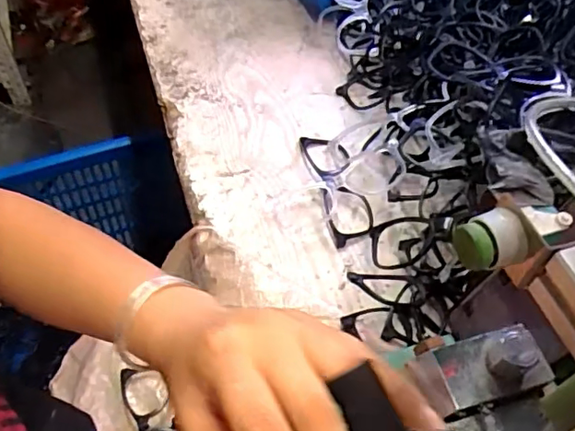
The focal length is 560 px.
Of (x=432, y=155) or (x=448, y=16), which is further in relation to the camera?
(x=448, y=16)

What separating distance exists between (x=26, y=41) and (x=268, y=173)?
4.690 ft

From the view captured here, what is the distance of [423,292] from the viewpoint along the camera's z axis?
18.60 inches

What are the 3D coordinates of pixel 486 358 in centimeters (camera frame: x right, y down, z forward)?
(9.6, 6.9, 27.2)

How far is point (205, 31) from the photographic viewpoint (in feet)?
2.25

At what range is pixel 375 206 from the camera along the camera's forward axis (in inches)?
21.62

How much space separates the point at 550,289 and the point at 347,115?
42.9cm

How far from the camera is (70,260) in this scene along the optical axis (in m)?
0.35

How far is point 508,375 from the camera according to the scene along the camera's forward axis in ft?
0.88

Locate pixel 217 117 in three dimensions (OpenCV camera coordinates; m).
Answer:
(-0.075, -0.106, 0.608)

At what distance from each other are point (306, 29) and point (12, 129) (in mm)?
1040

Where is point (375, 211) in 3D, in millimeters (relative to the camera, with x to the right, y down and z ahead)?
(86, -4, 550)

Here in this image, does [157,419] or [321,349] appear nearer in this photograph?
[321,349]

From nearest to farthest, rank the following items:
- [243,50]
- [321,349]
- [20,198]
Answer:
1. [321,349]
2. [20,198]
3. [243,50]

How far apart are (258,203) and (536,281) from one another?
13.87 inches

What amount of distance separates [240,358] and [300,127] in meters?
0.40

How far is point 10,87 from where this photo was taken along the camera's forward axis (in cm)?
145.5

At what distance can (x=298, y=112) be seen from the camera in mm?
618

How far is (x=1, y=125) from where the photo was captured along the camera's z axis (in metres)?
1.42

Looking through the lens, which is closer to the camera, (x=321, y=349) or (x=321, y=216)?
(x=321, y=349)

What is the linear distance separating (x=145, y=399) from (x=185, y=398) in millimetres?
341

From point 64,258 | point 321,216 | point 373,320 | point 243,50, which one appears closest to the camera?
point 64,258

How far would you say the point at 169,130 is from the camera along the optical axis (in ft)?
1.97
